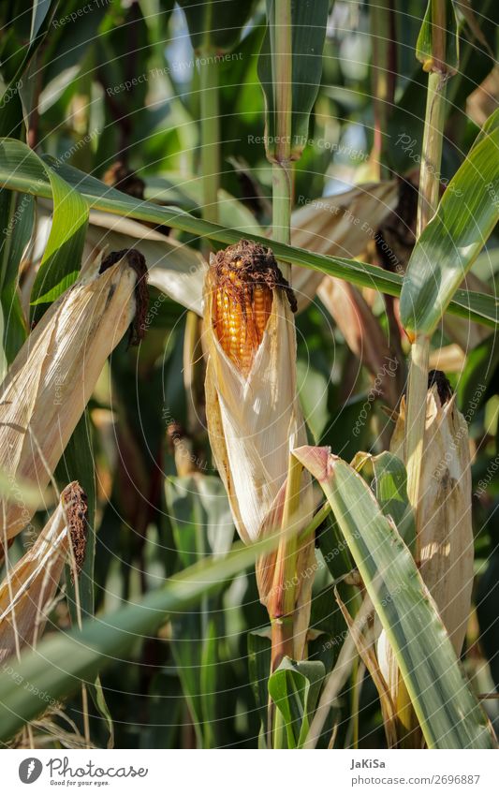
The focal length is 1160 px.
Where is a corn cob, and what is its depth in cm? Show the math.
Position in the image: (256, 406)
Endpoints: (237, 246), (296, 656)
Size in pixels = √((296 − 237)² + (656 − 246)²) = 414 px
Actual size ≈ 26.3 cm
Distance from the camera = focal length × actual size / size in pixels = 1160 × 26.3 / 414 = 73.7 cm
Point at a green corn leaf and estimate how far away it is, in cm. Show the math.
Position in the image: (401, 610)
Endpoints: (325, 449), (471, 747)
Size in pixels = √((471 − 325)² + (747 − 449)²) = 332 px
Actual size ≈ 19.5 cm
Distance from the camera = focal length × actual size / size in pixels = 1160 × 19.5 / 332 = 68.1 cm
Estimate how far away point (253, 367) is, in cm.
73.6
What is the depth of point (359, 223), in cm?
91.6
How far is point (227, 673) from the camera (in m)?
0.881
